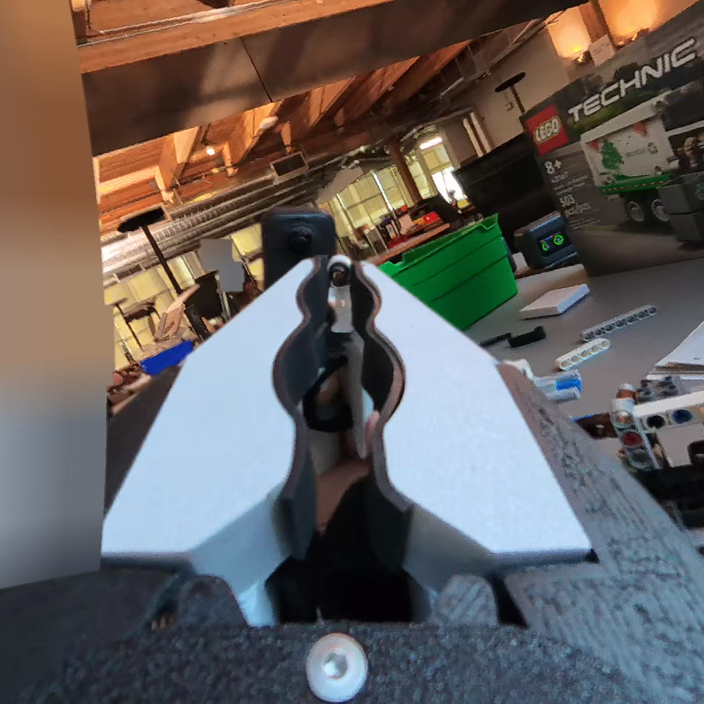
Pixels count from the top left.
1. How far off is the green bin @ (453,272) from whoever took this picture (meters)?
0.583 meters.
2. Say the depth of point (120,513). Answer in meters.
0.070 meters.
3. Quick one: depth of point (545,423) (meters)?
0.084 meters.
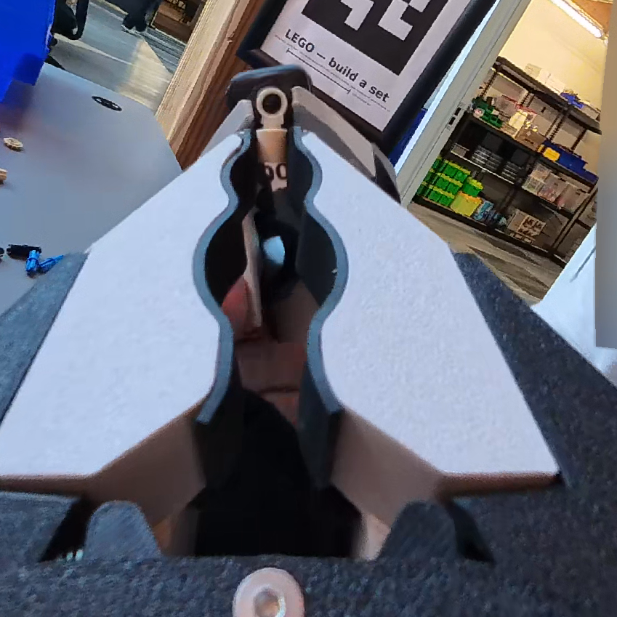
4. How far off is the grey table @ (65,184) from whoever took this picture (meters)?
0.384 meters.
5. Say the depth of point (77,353). Answer in meters.
0.079 meters.
6. Quick one: depth of point (45,400) (meters)?
0.074 meters.
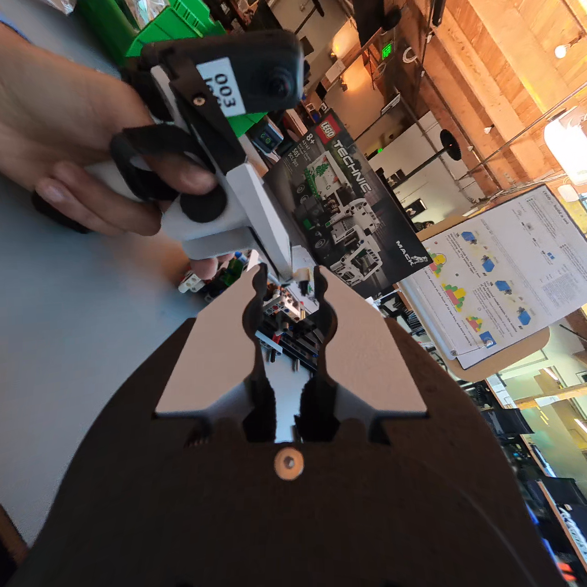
7. How far off is point (166,57) from whoever took this picture (meters)?
0.141 meters.
8. Say the depth of the green bin @ (177,29). Answer in meters.
0.294 meters.
9. Quick one: depth of point (550,115) (meters)?
3.373 meters.
